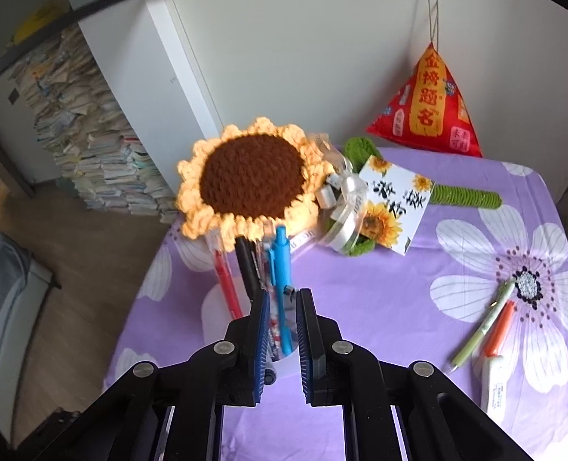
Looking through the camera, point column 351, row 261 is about 27.9 cm away.
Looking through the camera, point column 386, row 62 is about 42.2 cm away.
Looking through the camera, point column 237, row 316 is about 18.1 cm away.
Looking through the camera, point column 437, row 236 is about 27.2 cm away.
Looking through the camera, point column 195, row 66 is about 51.2 cm away.
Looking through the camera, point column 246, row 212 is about 28.9 cm away.
